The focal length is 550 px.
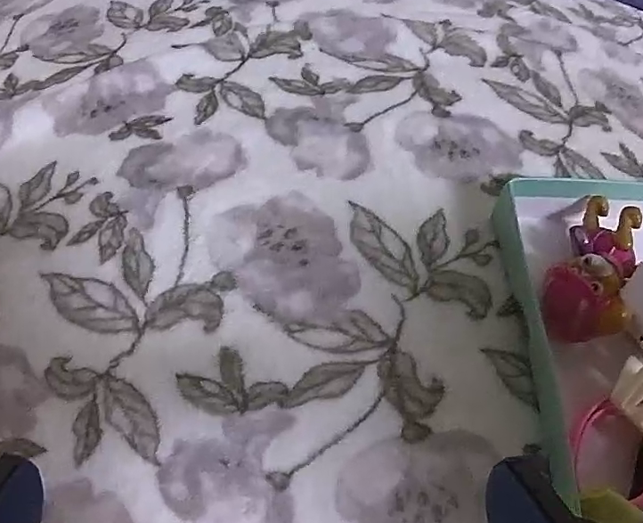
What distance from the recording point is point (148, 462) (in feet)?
0.672

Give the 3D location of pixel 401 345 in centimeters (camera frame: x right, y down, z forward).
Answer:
(3.6, 3.7, 24.3)

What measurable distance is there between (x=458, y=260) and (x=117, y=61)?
0.255 metres

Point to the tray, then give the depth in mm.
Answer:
(520,274), 242 mm

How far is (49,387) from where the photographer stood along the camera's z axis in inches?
8.55

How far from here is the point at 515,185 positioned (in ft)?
0.859

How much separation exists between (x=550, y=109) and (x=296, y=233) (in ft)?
0.675

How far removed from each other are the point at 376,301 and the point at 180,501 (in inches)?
4.90

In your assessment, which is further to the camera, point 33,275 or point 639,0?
point 639,0

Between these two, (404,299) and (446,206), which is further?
(446,206)

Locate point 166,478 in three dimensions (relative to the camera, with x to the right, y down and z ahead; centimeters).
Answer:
(-6.2, 8.7, 20.2)

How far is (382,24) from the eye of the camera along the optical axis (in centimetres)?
35.1

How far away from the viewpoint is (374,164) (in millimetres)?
299

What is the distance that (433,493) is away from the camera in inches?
8.21

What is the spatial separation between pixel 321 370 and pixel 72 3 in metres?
0.359

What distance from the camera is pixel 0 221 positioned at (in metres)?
0.262

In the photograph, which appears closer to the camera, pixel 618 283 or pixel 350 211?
pixel 618 283

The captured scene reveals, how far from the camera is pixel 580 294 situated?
0.222 meters
